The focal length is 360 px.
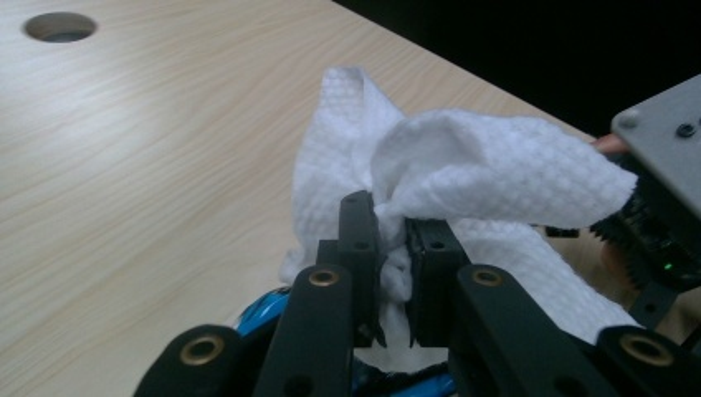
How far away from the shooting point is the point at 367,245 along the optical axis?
0.244ft

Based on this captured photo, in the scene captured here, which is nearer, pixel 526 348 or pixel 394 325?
pixel 526 348

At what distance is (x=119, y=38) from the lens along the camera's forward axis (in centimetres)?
29.8

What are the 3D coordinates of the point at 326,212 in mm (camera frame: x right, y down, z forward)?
(-7, 4, 99)

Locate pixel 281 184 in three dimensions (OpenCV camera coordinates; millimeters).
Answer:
(-45, -9, 234)

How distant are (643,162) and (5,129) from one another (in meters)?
0.330

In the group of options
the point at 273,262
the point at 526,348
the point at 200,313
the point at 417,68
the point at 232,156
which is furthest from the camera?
the point at 417,68

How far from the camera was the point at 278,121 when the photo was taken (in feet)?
0.889

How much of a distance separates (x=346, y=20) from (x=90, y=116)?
10.61 inches

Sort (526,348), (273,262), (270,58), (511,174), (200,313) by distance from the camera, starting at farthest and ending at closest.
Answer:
(270,58) → (273,262) → (200,313) → (511,174) → (526,348)

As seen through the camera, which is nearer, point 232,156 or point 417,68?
point 232,156

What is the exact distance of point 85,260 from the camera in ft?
0.590

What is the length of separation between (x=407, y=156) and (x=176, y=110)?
222 millimetres

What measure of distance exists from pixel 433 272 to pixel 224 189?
7.04 inches

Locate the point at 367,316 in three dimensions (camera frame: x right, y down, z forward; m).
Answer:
(0.004, 0.024, 0.074)

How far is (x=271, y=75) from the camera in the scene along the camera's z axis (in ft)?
1.003

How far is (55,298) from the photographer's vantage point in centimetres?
16.6

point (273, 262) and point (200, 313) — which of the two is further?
point (273, 262)

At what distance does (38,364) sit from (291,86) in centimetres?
23.7

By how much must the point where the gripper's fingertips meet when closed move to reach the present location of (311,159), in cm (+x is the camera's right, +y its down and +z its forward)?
(-2.1, -1.9, -1.1)

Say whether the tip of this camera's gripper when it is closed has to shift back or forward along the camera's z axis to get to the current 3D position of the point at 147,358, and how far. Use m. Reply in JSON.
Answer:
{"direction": "forward", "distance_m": 0.045}

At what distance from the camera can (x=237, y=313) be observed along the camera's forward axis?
0.584ft

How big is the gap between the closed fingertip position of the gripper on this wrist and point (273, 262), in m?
0.104

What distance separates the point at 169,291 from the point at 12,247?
81mm

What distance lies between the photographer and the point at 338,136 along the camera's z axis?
4.04 inches

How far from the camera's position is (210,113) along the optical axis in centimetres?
26.3

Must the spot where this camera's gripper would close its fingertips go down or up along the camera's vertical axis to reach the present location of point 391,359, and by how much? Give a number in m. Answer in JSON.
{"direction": "down", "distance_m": 0.031}
